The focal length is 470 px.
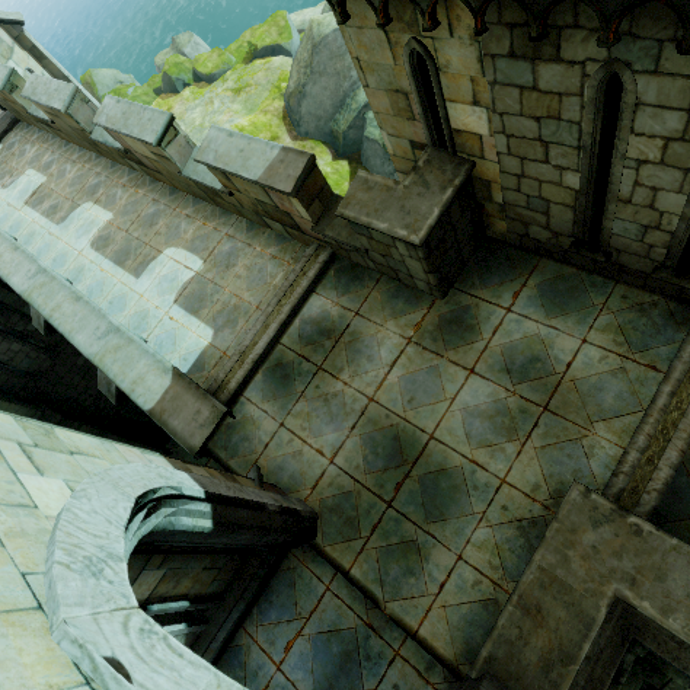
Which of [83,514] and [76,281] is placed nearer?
[83,514]

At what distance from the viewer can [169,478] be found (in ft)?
12.8

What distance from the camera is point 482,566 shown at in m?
5.21

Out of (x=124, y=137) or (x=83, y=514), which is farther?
(x=124, y=137)

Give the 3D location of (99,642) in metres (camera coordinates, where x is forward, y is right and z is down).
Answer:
(1.78, -0.92, 1.11)

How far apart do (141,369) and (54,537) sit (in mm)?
6057

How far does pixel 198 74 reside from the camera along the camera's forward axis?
29.8m

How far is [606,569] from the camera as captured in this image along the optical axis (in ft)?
14.1

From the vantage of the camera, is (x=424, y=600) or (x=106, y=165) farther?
(x=106, y=165)

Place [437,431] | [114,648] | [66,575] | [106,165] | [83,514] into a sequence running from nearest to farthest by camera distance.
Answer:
[114,648]
[66,575]
[83,514]
[437,431]
[106,165]

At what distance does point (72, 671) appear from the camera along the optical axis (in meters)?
1.69

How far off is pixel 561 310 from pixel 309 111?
21.8 meters

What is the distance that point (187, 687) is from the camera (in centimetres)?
184

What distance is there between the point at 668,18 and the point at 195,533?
17.3 ft

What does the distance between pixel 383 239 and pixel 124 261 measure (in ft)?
22.5

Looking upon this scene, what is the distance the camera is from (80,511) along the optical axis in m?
2.56

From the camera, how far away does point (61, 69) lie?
20.1 meters

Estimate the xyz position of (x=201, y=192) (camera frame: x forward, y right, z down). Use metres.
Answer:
(9.58, -2.94, -3.14)

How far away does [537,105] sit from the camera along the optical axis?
168 inches

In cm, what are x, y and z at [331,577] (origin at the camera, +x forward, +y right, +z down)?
(579, -16, 285)

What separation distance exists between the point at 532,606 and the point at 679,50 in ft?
15.3

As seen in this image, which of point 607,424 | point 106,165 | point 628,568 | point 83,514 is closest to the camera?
point 83,514

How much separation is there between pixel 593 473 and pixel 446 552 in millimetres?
1872
